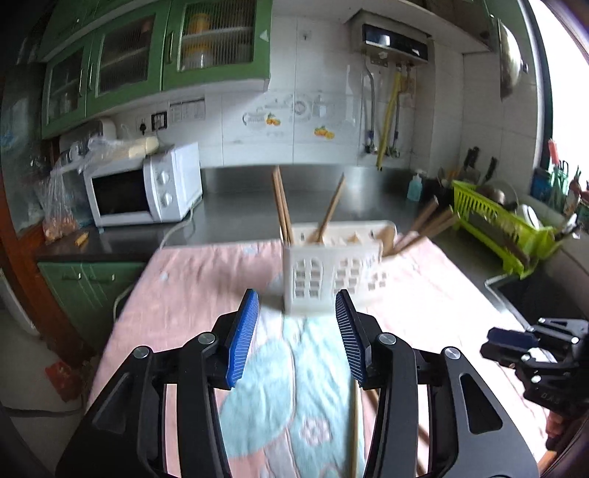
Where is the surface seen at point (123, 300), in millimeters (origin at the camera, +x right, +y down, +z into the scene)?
(-472, 171, 471)

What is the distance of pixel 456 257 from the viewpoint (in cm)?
57.2

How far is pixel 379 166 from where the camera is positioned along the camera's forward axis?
3.619 feet

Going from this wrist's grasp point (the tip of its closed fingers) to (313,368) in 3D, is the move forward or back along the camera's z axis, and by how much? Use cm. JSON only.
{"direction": "forward", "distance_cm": 15.9}

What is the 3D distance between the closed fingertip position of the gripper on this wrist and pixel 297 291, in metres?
0.23

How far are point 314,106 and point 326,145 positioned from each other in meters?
0.20

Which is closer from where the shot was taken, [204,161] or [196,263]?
[196,263]

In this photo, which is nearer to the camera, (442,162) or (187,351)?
(187,351)

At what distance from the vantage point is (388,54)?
2.382ft

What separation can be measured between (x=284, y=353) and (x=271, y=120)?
96.0 centimetres

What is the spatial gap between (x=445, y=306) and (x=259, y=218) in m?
0.62

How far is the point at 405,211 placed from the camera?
35.19 inches

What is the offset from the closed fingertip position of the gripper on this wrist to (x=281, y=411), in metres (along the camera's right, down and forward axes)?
(-0.019, 0.189, 0.097)

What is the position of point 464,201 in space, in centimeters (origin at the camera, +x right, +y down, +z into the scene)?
(63.9, -13.9, 68.3)

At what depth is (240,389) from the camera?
0.824 ft

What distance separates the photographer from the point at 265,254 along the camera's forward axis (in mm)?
551

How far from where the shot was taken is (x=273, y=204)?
2.931 feet

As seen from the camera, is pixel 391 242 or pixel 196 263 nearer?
pixel 391 242

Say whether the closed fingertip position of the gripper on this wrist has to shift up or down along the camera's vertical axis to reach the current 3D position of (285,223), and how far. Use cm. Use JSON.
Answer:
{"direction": "up", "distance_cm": 5.4}

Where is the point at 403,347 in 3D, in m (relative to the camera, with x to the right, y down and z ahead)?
(0.038, 0.039, 0.068)

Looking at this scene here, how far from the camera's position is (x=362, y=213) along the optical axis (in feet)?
2.76

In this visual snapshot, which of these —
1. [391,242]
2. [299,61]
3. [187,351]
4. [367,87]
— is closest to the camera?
[187,351]

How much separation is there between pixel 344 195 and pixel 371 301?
73.1cm

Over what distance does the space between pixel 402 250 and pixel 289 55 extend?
3.247 feet

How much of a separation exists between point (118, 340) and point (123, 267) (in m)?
0.40

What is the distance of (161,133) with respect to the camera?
86.4 centimetres

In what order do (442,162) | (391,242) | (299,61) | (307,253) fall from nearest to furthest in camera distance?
(307,253) → (391,242) → (299,61) → (442,162)
